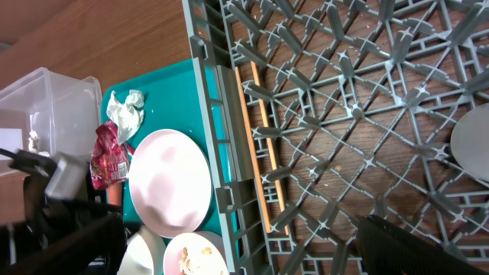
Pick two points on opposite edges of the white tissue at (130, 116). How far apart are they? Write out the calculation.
Physical span: about 6.2 cm
Opposite edges: (109, 118), (143, 116)
Span in pixels = sqrt((143 - 109)^2 + (118 - 116)^2) = 34 px
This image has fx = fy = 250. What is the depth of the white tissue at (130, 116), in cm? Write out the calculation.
Depth = focal length * physical span / span in pixels = 250 * 6.2 / 34 = 45.6 cm
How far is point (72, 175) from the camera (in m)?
0.258
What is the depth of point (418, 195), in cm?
26.9
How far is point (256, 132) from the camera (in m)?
0.277
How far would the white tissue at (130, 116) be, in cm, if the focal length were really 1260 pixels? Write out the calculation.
Depth = focal length * physical span / span in pixels = 1260 * 6.2 / 34 = 229.8 cm
